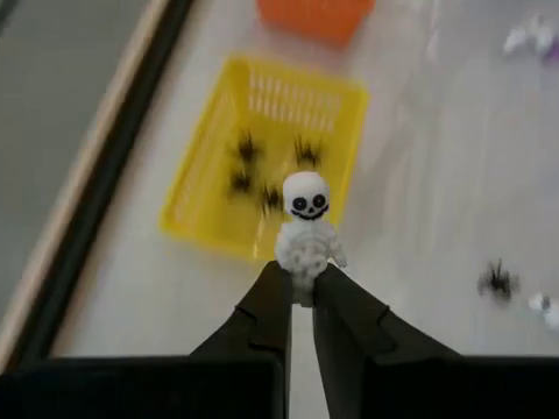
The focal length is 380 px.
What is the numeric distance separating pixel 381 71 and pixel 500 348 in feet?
0.838

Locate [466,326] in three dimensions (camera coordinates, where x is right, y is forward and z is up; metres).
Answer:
(0.139, 0.282, -0.087)

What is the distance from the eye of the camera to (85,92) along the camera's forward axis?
1.277 meters

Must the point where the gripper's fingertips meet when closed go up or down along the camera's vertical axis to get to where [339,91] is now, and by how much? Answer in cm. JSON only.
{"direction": "up", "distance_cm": 11.0}

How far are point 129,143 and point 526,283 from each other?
0.339 metres

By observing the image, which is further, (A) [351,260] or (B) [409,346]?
(A) [351,260]

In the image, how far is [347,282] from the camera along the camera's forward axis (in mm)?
91

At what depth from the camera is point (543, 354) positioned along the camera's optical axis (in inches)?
10.97

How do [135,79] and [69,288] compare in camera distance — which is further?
[135,79]

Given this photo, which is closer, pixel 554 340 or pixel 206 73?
pixel 554 340

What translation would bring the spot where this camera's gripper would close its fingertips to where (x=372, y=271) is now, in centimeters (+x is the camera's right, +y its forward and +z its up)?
(6.4, 18.3, -2.8)

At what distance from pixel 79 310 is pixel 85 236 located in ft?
0.177

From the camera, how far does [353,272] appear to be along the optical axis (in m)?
0.291

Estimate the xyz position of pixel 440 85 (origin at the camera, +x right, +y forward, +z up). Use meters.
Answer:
(0.151, 0.358, 0.117)

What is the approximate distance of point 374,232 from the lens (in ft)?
0.996

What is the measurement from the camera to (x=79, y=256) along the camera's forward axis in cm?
27.6

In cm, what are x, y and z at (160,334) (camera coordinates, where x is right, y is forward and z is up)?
(-8.6, 26.7, -9.0)

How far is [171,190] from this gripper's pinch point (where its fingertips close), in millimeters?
161

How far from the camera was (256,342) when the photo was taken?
62 mm

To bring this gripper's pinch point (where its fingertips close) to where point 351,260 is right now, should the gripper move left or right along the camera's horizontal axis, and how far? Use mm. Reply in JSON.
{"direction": "right", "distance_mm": 49}

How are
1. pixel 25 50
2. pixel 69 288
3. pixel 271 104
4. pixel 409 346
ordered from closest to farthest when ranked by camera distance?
pixel 409 346, pixel 69 288, pixel 271 104, pixel 25 50

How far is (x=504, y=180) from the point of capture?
326 millimetres

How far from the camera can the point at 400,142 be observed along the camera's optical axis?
13.14 inches

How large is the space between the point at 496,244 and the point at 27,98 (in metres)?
1.474

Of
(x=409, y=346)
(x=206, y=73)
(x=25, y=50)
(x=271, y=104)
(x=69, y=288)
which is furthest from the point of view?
(x=25, y=50)

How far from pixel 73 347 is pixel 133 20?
145.2cm

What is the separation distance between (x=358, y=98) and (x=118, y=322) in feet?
0.795
